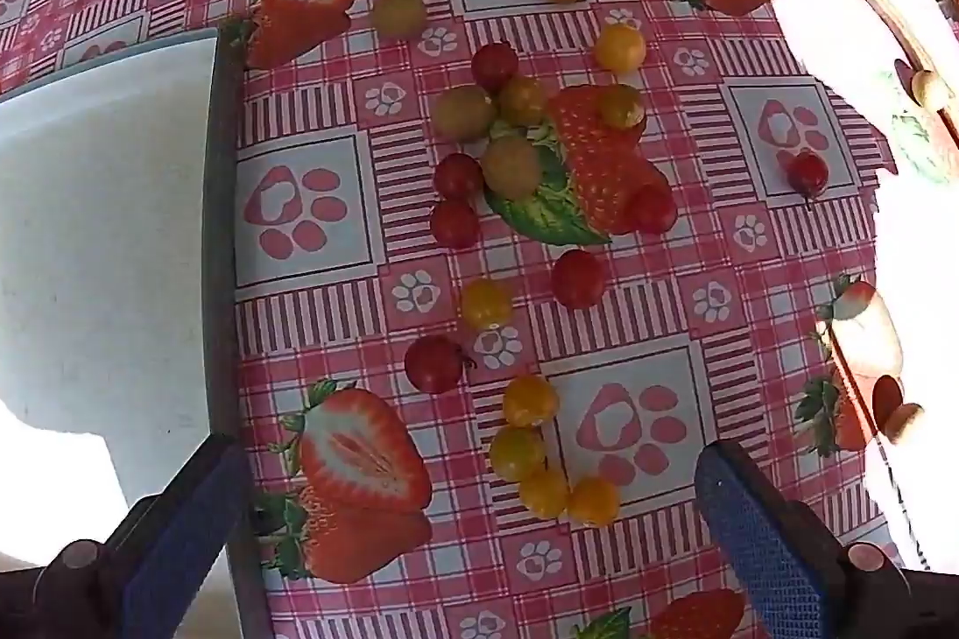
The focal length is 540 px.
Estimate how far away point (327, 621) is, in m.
0.18
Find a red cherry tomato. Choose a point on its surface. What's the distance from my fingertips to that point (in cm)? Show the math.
Where the fingertips would meet: pixel (468, 425), depth ~ 13.1 cm
Red cherry tomato: pixel (578, 274), depth ~ 21.0 cm
Ahead = object depth - fingertip depth = 21.0 - 13.1 = 7.9 cm
Right of the fingertips ~ 4.3 cm
Down from the fingertips ~ -3.9 cm
Straight-line distance = sqrt(ahead**2 + right**2 + down**2) = sqrt(7.9**2 + 4.3**2 + (-3.9)**2) = 9.8 cm
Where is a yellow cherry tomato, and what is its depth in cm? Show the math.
Position in the image: (530, 400)
Edge pixels: (503, 400), (558, 400)
Apparent size = 558 - 503 = 55 px
True size ~ 2.1 cm
Depth = focal length * true size / apparent size = 540 * 2.1 / 55 = 20.6 cm
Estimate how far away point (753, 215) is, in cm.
21.5
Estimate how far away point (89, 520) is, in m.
0.18
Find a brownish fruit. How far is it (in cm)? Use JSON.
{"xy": [510, 163], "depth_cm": 21.4}
